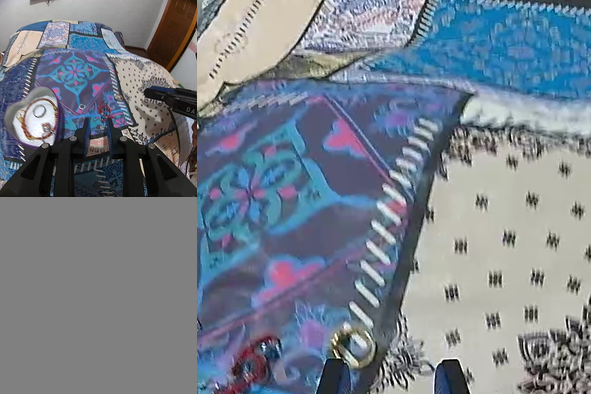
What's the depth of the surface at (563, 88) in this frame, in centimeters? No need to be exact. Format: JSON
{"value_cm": 35}
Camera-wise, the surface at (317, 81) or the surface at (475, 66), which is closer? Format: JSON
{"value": "surface at (317, 81)"}
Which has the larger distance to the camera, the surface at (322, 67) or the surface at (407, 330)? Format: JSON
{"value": "surface at (322, 67)"}
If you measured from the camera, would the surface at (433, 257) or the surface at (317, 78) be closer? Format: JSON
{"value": "surface at (433, 257)"}
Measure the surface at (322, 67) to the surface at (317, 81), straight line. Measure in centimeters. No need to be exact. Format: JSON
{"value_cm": 5}
